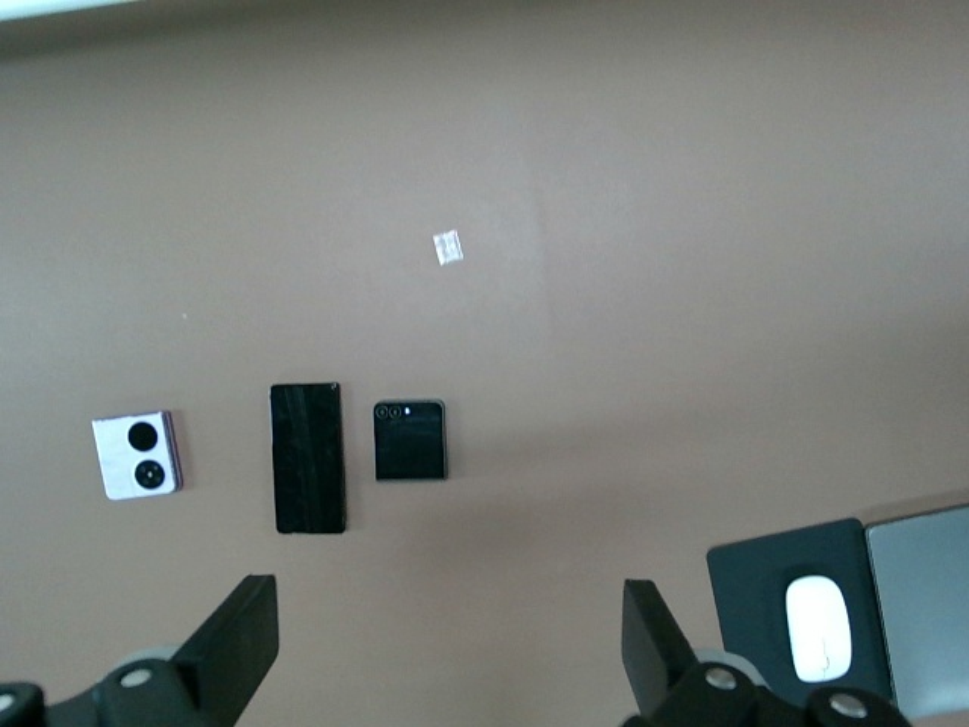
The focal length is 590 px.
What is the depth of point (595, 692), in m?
0.623
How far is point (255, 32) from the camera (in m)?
0.571
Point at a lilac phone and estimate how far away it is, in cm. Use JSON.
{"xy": [138, 456], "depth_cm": 60.3}
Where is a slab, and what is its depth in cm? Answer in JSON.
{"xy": [308, 458], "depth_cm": 60.1}
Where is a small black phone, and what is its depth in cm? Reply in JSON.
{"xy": [411, 441], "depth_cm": 60.2}
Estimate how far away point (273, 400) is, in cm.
59.9
